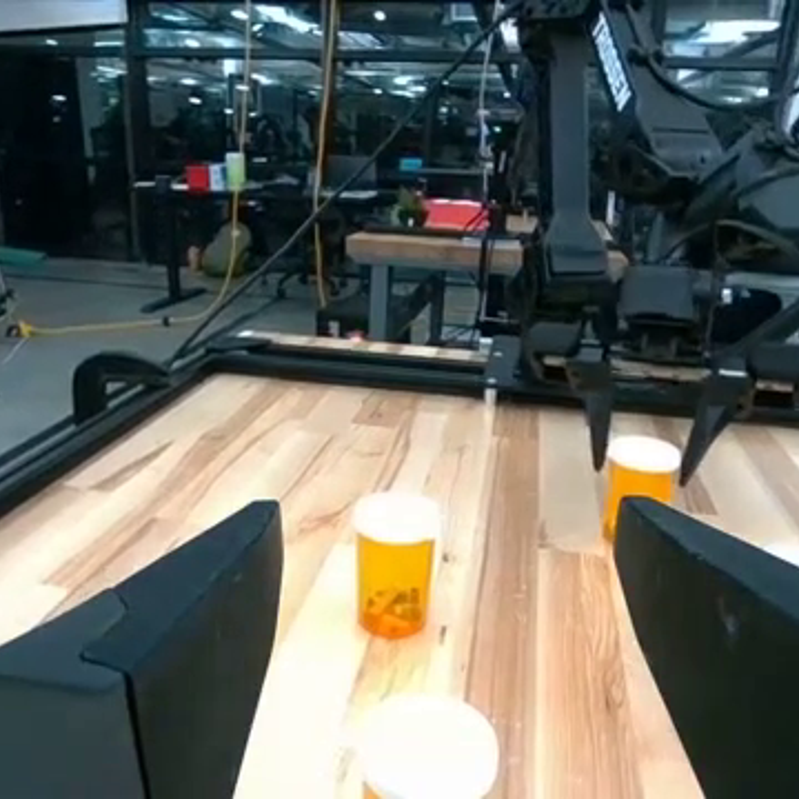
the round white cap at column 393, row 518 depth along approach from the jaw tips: 0.24 m.
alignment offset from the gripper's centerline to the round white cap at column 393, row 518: 0.01 m to the left / 0.13 m down.
